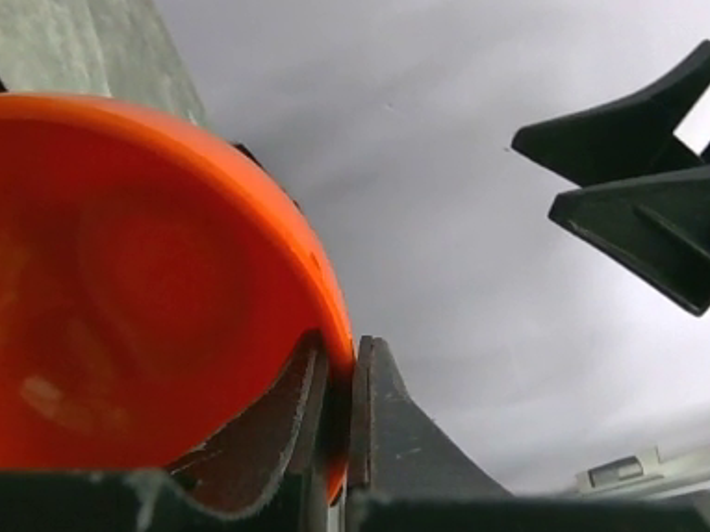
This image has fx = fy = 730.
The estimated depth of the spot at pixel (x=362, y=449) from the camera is 8.8 centimetres.
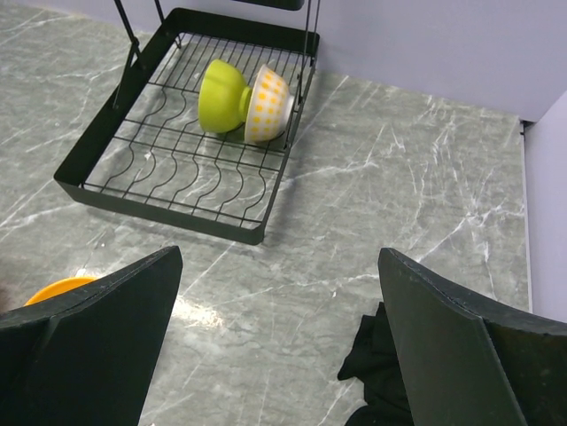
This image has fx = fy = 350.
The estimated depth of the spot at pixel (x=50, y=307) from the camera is 8.1 centimetres.
